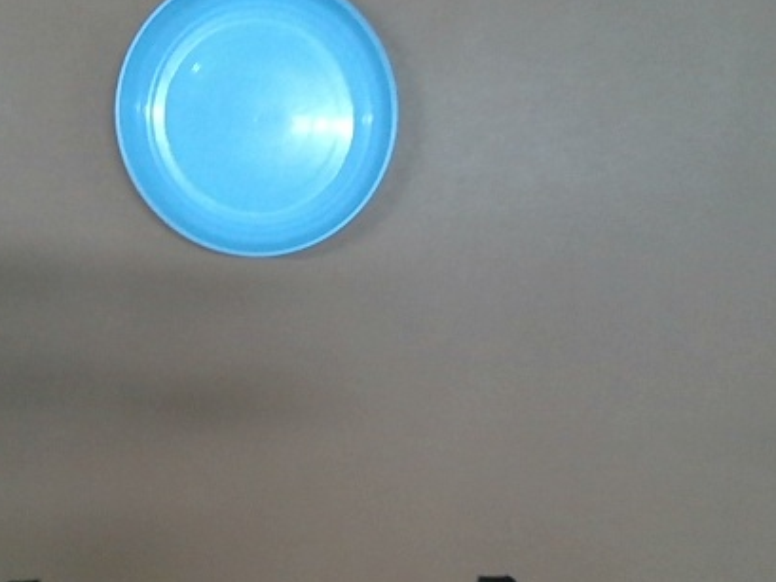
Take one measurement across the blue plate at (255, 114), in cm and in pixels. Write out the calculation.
Actual size ≈ 19.6 cm
Opposite edges: (116, 111), (395, 111)
Apparent size = 395 − 116 = 279 px
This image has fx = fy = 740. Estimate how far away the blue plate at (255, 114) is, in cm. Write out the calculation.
Distance = focal length × actual size / apparent size = 740 × 19.6 / 279 = 52.0 cm
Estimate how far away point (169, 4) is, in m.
0.500
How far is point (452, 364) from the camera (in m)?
0.563
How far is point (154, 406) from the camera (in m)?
0.579
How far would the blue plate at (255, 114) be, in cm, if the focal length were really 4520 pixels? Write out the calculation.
Distance = focal length × actual size / apparent size = 4520 × 19.6 / 279 = 317.5 cm
